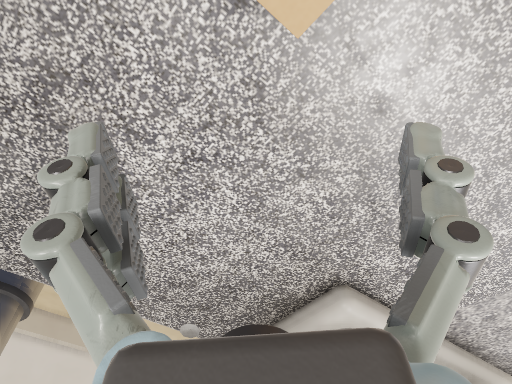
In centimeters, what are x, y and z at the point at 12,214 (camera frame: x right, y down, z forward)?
(-31.6, 2.9, 44.1)

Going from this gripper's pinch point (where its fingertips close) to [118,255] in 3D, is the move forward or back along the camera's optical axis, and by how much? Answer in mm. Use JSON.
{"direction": "back", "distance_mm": 32}

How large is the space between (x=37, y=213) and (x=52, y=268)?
42.6cm

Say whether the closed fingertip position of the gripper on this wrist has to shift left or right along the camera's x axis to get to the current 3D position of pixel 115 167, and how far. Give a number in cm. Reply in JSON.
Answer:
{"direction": "left", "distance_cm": 5.7}

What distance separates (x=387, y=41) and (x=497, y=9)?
0.094m

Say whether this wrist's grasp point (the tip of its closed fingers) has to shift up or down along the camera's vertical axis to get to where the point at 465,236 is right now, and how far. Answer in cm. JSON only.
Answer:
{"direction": "down", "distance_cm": 2.8}

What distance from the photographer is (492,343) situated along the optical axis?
2.320ft

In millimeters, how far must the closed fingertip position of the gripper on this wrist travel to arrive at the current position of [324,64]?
217

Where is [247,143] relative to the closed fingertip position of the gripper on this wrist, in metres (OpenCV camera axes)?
(-0.011, -0.038, 0.233)

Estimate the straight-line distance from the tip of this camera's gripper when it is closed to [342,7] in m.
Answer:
0.217

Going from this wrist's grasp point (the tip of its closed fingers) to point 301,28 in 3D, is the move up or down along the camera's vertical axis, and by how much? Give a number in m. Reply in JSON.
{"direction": "up", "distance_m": 0.120}

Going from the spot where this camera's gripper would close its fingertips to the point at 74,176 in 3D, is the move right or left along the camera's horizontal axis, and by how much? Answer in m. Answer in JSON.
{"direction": "left", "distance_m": 0.058}

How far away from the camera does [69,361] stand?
202.2 centimetres

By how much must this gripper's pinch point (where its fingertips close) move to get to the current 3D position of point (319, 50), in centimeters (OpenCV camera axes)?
(5.7, -11.5, 17.0)

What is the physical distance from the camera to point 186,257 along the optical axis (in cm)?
50.5

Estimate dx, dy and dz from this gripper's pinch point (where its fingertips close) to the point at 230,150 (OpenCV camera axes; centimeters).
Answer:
(-3.0, -3.1, 23.9)

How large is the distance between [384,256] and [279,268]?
160 mm

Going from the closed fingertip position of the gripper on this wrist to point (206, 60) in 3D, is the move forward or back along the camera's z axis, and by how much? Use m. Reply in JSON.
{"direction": "forward", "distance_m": 0.173}

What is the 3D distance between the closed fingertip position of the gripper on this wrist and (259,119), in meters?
0.223

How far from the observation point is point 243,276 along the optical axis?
538mm
